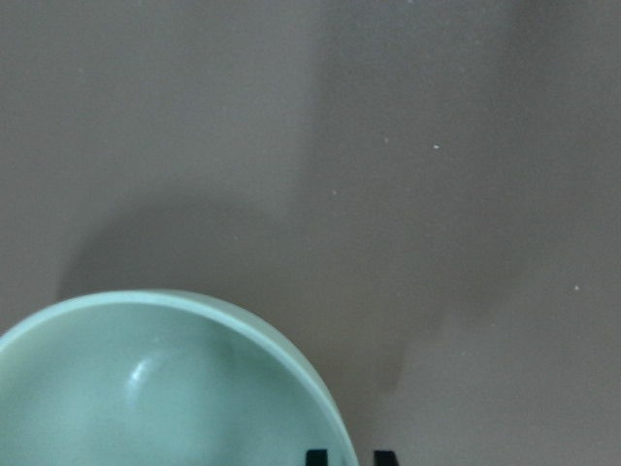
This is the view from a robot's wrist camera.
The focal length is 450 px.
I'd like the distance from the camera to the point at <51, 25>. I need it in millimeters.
180 mm.
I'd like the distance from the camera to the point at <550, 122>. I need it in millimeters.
167 mm.
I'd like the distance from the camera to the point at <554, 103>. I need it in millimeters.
166 mm.
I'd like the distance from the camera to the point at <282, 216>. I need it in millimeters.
180 mm.
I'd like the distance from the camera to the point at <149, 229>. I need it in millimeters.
186 mm.
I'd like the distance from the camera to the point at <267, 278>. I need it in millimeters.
183 mm.
